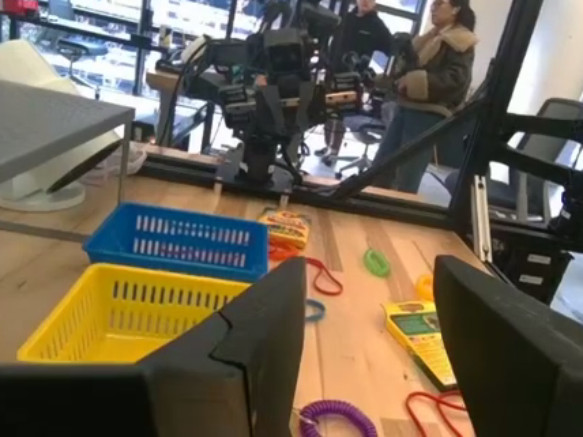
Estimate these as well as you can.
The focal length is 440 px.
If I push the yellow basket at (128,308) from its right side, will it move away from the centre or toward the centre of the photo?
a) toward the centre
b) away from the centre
b

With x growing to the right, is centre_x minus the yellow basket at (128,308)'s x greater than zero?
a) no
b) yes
b

